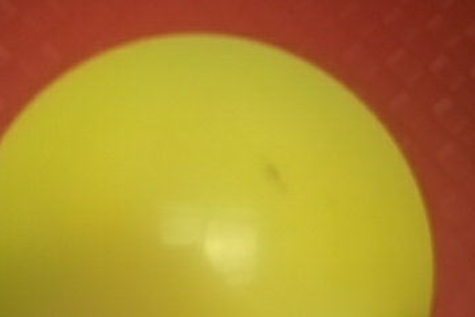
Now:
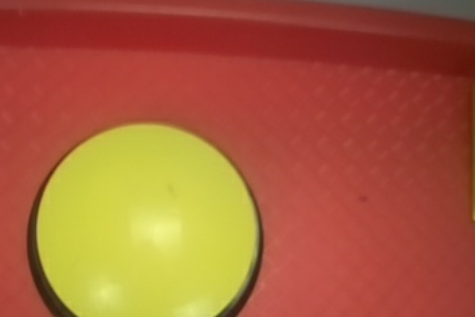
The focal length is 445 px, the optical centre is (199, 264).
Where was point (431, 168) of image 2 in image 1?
out of view
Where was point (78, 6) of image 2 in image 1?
out of view
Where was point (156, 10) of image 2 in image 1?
out of view
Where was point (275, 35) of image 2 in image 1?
out of view
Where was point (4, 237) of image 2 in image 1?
out of view
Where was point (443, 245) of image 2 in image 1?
out of view
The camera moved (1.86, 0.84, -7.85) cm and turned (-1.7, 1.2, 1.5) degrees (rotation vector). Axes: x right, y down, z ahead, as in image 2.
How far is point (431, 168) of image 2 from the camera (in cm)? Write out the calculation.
In image 1: out of view, so can't triangulate
Depth ≈ 18.8 cm
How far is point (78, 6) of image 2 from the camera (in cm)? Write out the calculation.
In image 1: out of view, so can't triangulate
Depth ≈ 16.2 cm
